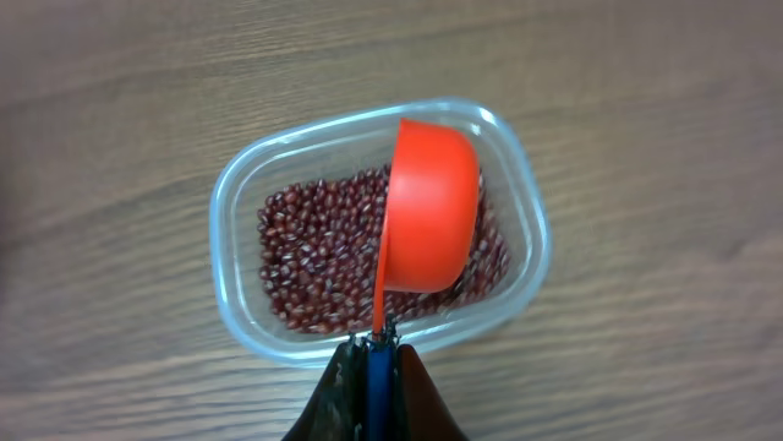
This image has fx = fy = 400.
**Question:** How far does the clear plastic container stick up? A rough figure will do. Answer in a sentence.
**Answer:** I'd say 7 cm.

